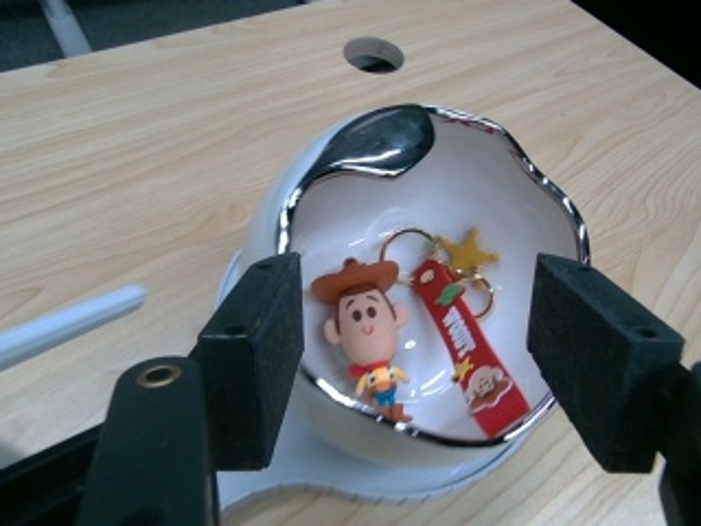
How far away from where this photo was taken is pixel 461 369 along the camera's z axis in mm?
171

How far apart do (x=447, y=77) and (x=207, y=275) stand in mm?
252

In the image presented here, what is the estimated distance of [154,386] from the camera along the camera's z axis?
0.07 metres

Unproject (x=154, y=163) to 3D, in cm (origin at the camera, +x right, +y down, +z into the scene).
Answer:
(-11.9, -6.1, 29.5)

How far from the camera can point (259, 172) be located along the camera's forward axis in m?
0.30

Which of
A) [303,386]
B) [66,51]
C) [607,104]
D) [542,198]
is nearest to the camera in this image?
[303,386]

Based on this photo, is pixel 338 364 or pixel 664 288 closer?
pixel 338 364

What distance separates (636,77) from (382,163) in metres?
0.39

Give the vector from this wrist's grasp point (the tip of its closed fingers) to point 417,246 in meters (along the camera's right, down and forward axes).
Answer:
(0.018, -0.016, 0.119)

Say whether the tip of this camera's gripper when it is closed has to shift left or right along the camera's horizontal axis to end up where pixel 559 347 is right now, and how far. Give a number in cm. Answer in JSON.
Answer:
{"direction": "right", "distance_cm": 2.5}

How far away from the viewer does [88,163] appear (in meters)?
0.29

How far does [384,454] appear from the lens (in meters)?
0.15

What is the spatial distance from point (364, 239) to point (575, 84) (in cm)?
29.0

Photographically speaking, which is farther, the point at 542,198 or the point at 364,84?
the point at 364,84

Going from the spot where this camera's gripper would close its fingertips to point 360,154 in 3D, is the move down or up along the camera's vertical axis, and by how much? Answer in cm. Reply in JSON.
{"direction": "up", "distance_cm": 4.1}

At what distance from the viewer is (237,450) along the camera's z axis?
7.7 cm

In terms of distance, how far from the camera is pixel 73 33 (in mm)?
1351

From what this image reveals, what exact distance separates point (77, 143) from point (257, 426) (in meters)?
0.29

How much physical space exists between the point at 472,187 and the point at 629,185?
0.610 ft

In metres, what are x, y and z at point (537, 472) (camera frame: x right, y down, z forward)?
(0.087, 0.097, 0.216)

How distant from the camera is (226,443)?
3.00 inches

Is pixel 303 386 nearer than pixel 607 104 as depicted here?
Yes

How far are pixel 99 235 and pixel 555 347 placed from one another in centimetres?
24.6

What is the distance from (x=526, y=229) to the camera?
0.21 meters

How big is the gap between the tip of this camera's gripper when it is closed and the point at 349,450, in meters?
0.07

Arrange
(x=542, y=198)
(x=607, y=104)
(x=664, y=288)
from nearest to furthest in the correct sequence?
(x=542, y=198), (x=664, y=288), (x=607, y=104)

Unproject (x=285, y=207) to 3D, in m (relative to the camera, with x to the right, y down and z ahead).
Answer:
(-0.019, -0.017, 0.145)
